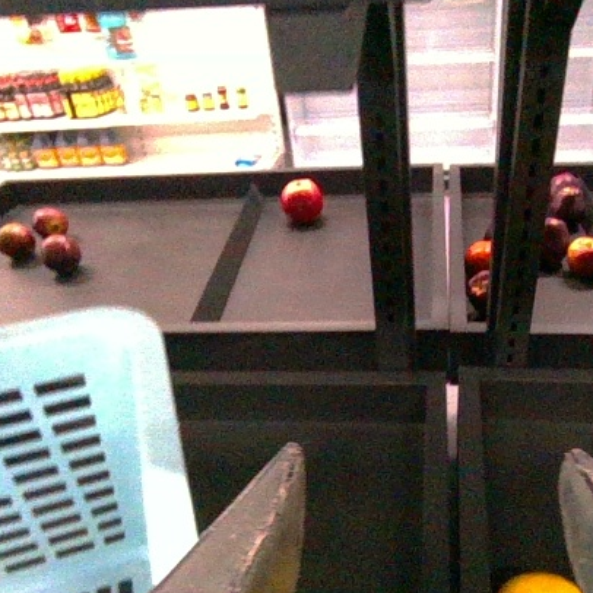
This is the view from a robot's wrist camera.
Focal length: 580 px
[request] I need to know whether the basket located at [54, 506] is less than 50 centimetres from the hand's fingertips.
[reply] yep
